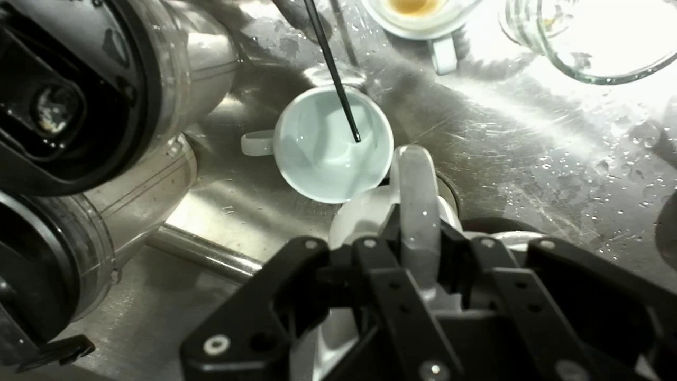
The camera is separated from the spot at pixel (151, 91) by 5.8 inches.
The camera is separated from the spot at pixel (22, 203) by 6.8 inches.
The camera is separated from the spot at pixel (132, 307) by 12.5 inches.
